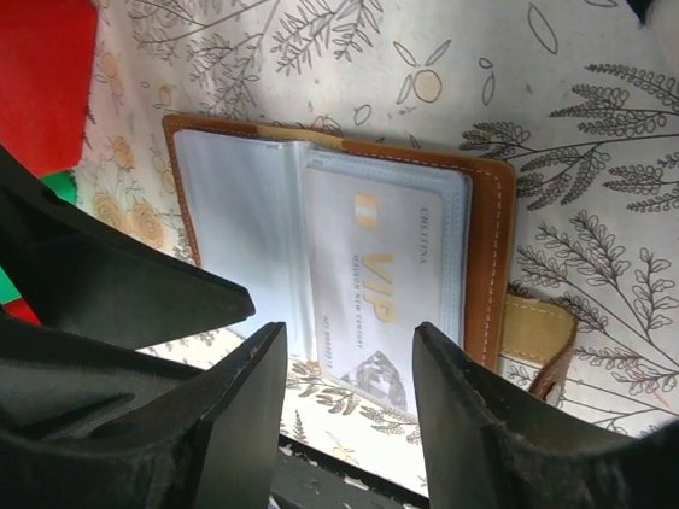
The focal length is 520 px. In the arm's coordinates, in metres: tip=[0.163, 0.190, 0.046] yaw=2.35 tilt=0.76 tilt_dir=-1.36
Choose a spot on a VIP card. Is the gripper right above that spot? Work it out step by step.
VIP card: pixel (384, 275)
Going straight down, the gripper lands at: (405, 291)
Error right in the picture: about -0.009 m
Error up in the picture: about 0.003 m
Picture right, in the arm's axes = (cos(yaw), sin(yaw)) = (cos(2.35), sin(2.35)) = (-0.703, 0.711)
Picture up, in the arm's axes = (-sin(yaw), cos(yaw)) = (-0.711, -0.703)
Move = error right * picture right + error up * picture up = -0.009 * (-0.703, 0.711) + 0.003 * (-0.711, -0.703) = (0.004, -0.009) m
Target = tip + move = (0.163, 0.190) + (0.004, -0.009) = (0.167, 0.181) m
Length of the move = sqrt(0.004^2 + (-0.009)^2) = 0.010 m
Lined up (within 0.02 m)? 0.010 < 0.02, so yes
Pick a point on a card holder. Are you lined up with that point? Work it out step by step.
Card holder: pixel (233, 214)
Going straight down, the gripper lands at: (405, 291)
Error right in the picture: about -0.081 m
Error up in the picture: about 0.007 m
Picture right, in the arm's axes = (cos(yaw), sin(yaw)) = (cos(2.35), sin(2.35)) = (-0.703, 0.711)
Picture up, in the arm's axes = (-sin(yaw), cos(yaw)) = (-0.711, -0.703)
Move = error right * picture right + error up * picture up = -0.081 * (-0.703, 0.711) + 0.007 * (-0.711, -0.703) = (0.052, -0.063) m
Target = tip + move = (0.163, 0.190) + (0.052, -0.063) = (0.215, 0.127) m
Length of the move = sqrt(0.052^2 + (-0.063)^2) = 0.082 m
Lined up (within 0.02 m)? 0.082 >= 0.02, so no
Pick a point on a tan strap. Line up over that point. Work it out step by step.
Tan strap: pixel (540, 331)
Going straight down, the gripper lands at: (405, 291)
Error right in the picture: about 0.041 m
Error up in the picture: about -0.005 m
Picture right, in the arm's axes = (cos(yaw), sin(yaw)) = (cos(2.35), sin(2.35)) = (-0.703, 0.711)
Picture up, in the arm's axes = (-sin(yaw), cos(yaw)) = (-0.711, -0.703)
Move = error right * picture right + error up * picture up = 0.041 * (-0.703, 0.711) + (-0.005) * (-0.711, -0.703) = (-0.025, 0.033) m
Target = tip + move = (0.163, 0.190) + (-0.025, 0.033) = (0.138, 0.223) m
Length of the move = sqrt((-0.025)^2 + 0.033^2) = 0.041 m
Lined up before the move (within 0.02 m)? 0.041 >= 0.02, so no
